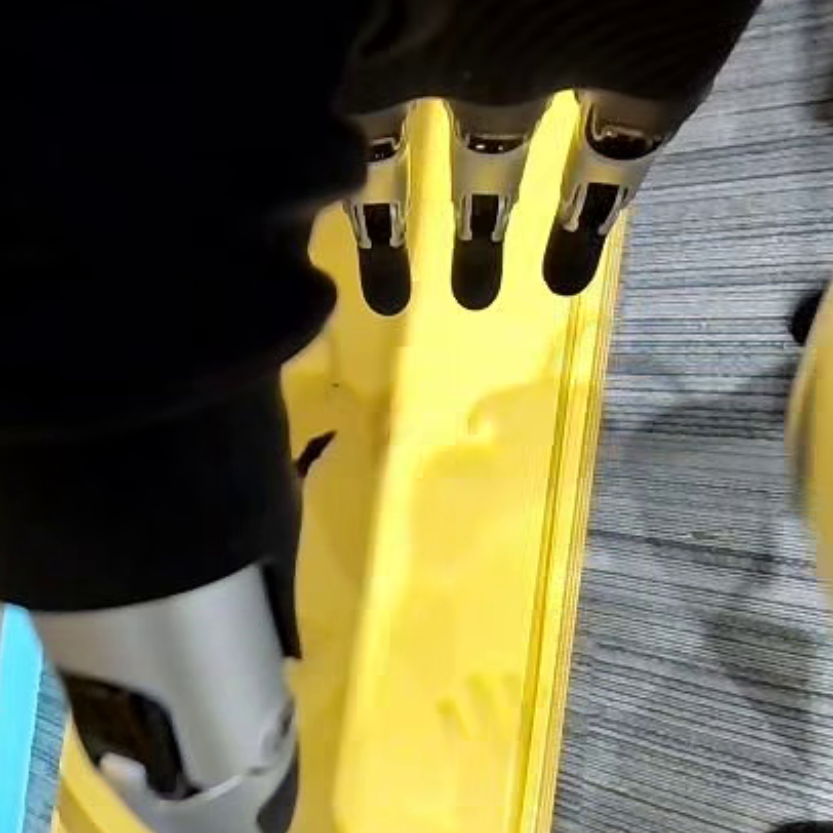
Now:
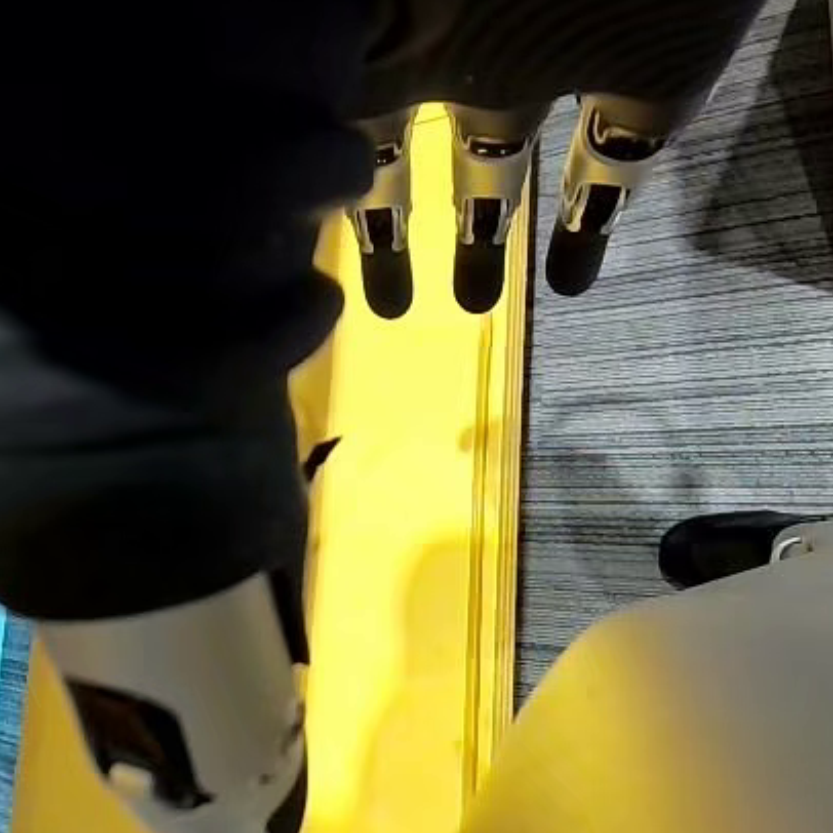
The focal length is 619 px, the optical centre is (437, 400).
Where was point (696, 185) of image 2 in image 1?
[824, 48]
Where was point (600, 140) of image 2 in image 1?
on the gripper
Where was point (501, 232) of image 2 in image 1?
on the gripper
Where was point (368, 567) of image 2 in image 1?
[443, 422]
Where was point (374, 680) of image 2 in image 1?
[443, 532]
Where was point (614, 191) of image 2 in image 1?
on the gripper
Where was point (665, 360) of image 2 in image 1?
[767, 242]
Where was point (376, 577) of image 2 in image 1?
[451, 432]
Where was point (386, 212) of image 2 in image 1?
on the gripper
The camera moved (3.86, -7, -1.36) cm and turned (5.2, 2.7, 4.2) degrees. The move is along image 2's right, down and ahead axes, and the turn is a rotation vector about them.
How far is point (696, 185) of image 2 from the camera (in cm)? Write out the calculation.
Match in image 1: (824, 48)
Lens distortion: small
Without the rotation = (824, 48) rotated by (-5.2, -2.7, -4.2) degrees = (745, 103)
Disparity in y = 103 - 185 = -82 px
Pixels from centre = 103 - 400 = -297 px
Depth = (focal length × move down - pixels from centre × move ahead) / disparity = (619 × (-7) - (-297) × (-1.36)) / (-82) = (-4333 - 403.92) / (-82) = -4736.92 / (-82) = 57.8 cm
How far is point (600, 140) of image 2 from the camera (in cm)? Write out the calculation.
Match in image 1: it moves with the camera, so can't triangulate
Estimated depth ≈ 11.0 cm
